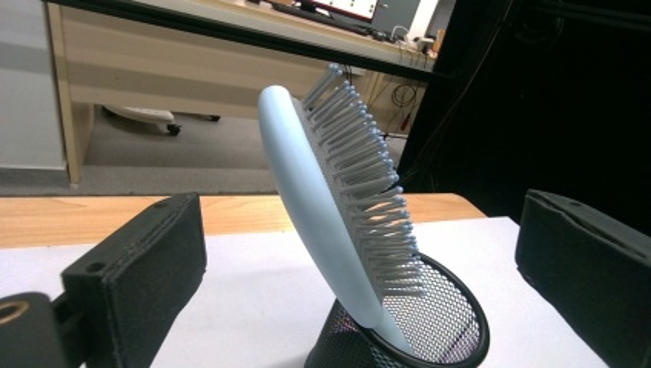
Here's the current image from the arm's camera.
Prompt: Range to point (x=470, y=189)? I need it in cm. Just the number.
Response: 151.9

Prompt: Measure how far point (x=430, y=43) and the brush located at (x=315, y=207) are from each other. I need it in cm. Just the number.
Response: 170.6

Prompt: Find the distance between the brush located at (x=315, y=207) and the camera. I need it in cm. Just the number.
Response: 10.1

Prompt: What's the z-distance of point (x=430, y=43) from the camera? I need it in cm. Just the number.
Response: 158.4

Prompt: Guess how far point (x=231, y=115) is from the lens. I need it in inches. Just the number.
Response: 54.3

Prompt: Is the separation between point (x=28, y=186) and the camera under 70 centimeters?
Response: No.

